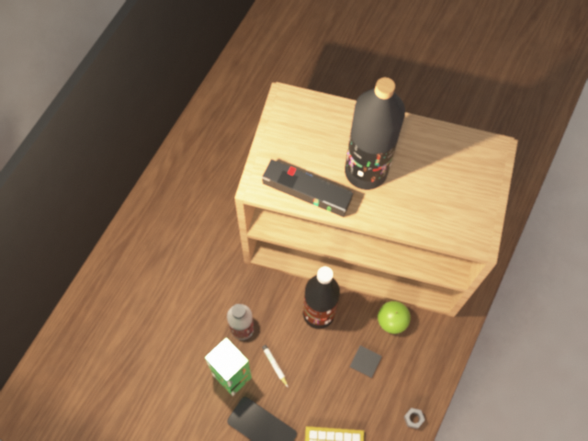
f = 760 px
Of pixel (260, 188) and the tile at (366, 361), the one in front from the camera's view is pixel (260, 188).
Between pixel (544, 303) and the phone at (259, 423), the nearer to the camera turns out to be the phone at (259, 423).
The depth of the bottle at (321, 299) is 1.60 meters.
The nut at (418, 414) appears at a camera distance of 1.70 meters.
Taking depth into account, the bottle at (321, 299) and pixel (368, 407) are 0.31 meters apart.
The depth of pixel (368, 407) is 1.72 meters.
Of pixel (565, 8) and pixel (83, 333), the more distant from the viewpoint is pixel (565, 8).
